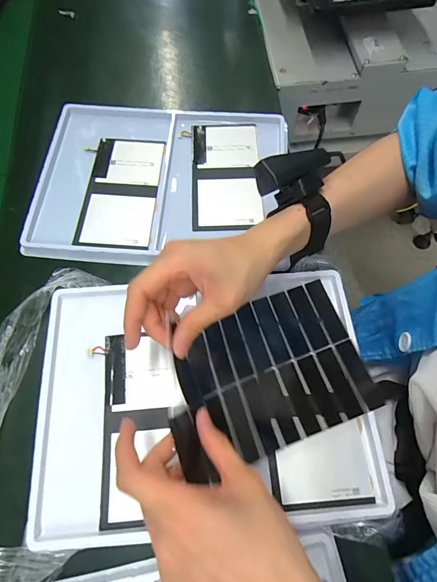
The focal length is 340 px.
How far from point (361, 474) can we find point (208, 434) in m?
0.16

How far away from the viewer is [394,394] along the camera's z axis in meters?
0.39

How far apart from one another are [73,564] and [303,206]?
0.37m

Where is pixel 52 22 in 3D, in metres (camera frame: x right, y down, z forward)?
(-0.298, -0.483, 0.604)

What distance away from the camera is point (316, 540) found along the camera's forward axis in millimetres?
292

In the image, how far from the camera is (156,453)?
248 mm

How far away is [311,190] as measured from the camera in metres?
0.31

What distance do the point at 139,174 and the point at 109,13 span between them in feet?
1.35

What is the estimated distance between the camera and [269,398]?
0.33 metres

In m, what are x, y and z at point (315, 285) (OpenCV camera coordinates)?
(0.108, -0.006, 0.373)

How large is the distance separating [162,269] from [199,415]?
0.394 ft

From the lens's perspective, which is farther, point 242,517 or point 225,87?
point 225,87

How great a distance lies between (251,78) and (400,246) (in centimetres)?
71.1

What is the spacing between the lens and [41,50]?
0.60m

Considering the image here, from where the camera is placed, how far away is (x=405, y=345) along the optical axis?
336 mm

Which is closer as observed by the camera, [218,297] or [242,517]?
[242,517]

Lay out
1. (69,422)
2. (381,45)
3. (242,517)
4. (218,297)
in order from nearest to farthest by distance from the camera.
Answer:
(242,517), (218,297), (69,422), (381,45)

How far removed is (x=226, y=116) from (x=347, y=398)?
41.3 cm

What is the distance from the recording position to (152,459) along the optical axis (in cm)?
24.1

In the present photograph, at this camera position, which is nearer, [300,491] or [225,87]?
[300,491]

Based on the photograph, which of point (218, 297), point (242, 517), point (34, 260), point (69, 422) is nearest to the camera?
point (242, 517)

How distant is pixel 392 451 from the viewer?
1.194 ft

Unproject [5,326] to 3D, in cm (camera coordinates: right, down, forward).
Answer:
(-21.6, 3.7, 34.1)
